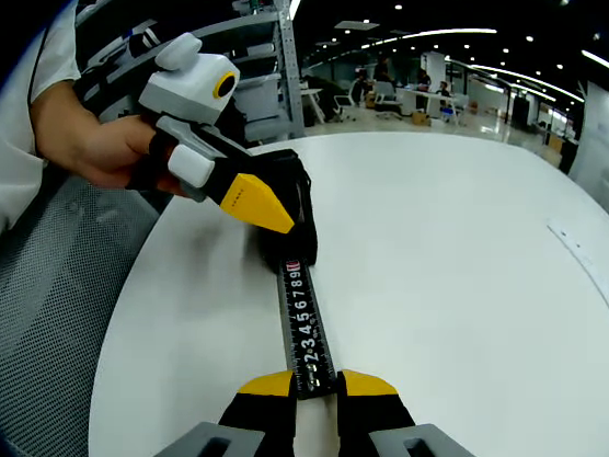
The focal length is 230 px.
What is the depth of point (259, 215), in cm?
15.1
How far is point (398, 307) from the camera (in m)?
0.17
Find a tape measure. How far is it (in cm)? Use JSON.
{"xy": [309, 357], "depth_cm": 12.1}
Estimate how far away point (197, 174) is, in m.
0.13
